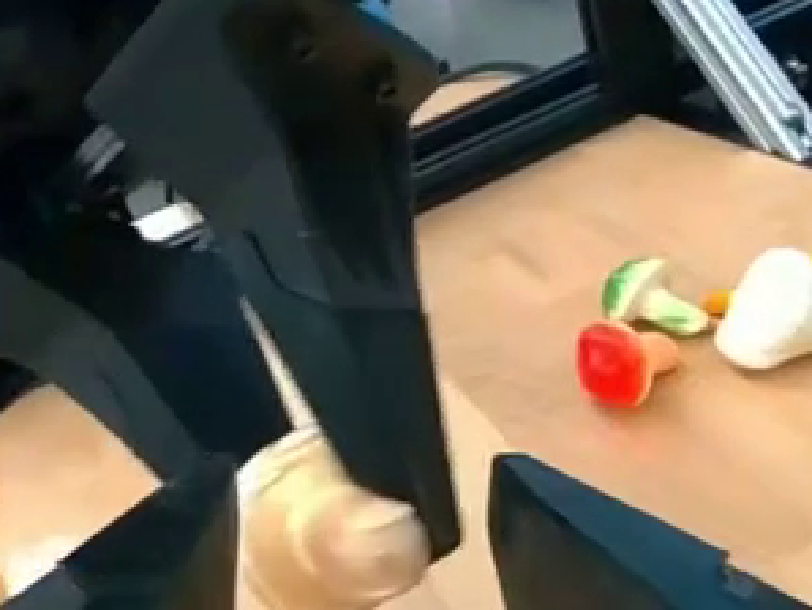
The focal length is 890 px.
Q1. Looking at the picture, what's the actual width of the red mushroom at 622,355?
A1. approximately 26 mm

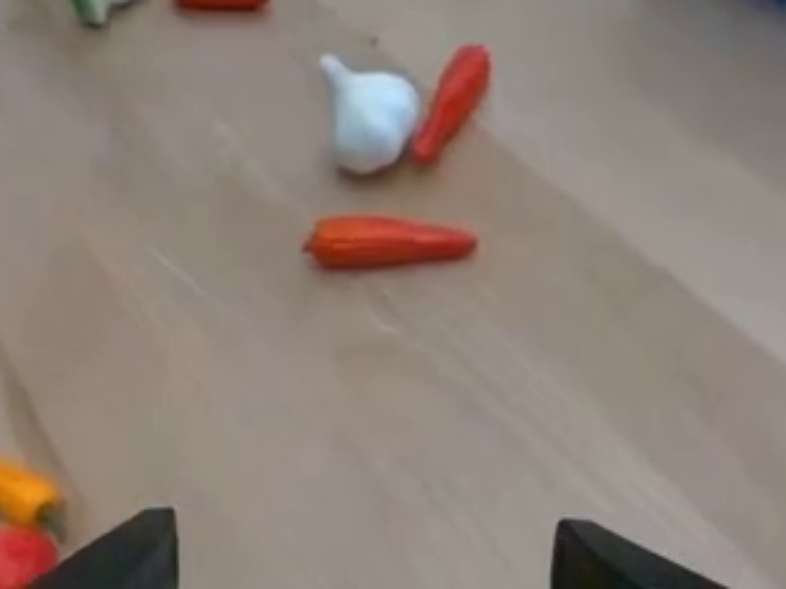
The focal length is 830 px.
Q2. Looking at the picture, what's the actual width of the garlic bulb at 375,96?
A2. approximately 30 mm

